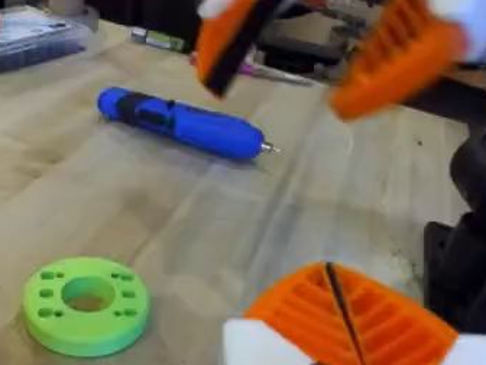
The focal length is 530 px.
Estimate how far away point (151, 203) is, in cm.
52.0
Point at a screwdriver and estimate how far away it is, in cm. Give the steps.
Location: (214, 132)
Edges: (101, 94), (271, 150)
Apparent size = sqrt((271 - 101)**2 + (150 - 94)**2) = 179 px
Real size ~ 21.8 cm
Distance from the camera = focal length * real size / apparent size = 530 * 21.8 / 179 = 64.5 cm
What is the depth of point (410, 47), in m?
0.226
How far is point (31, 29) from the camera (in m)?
0.763
